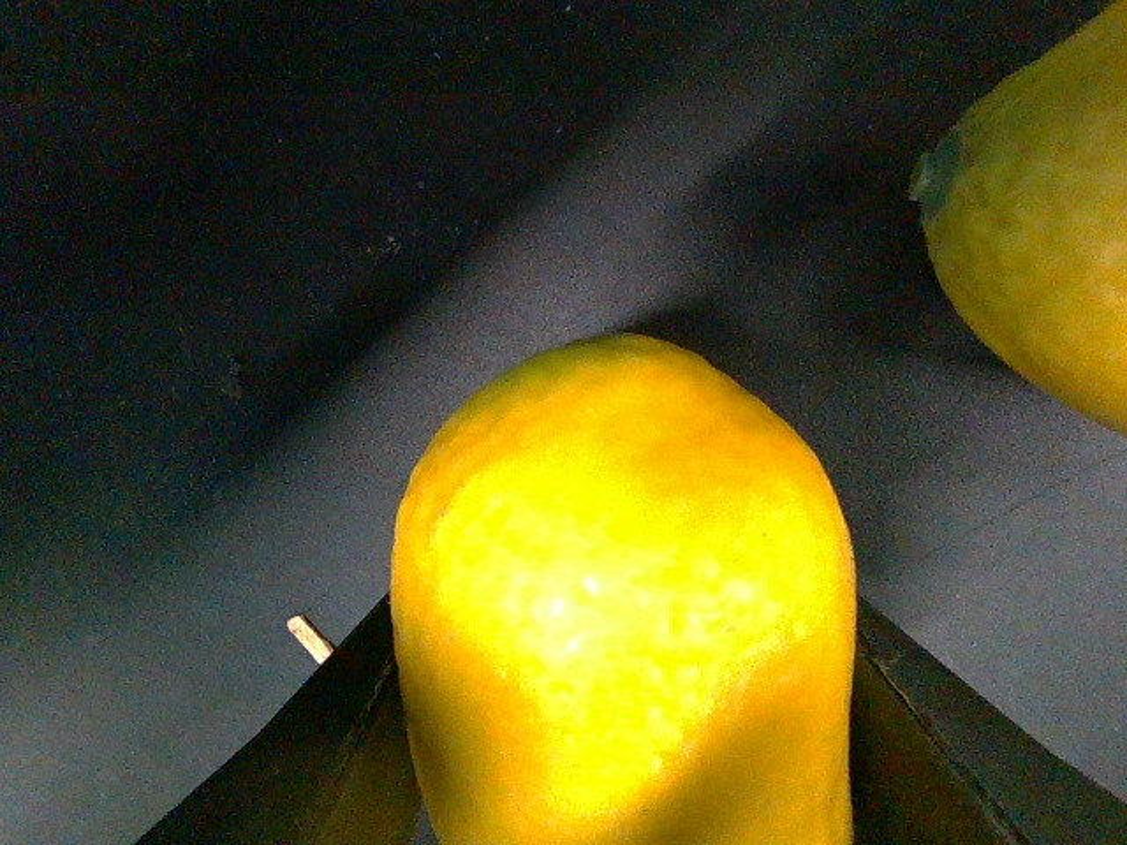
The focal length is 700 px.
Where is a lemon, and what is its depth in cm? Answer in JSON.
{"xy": [617, 601], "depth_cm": 6.0}
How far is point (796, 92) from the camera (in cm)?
9.8
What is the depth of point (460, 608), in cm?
6.4
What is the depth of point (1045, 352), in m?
0.065
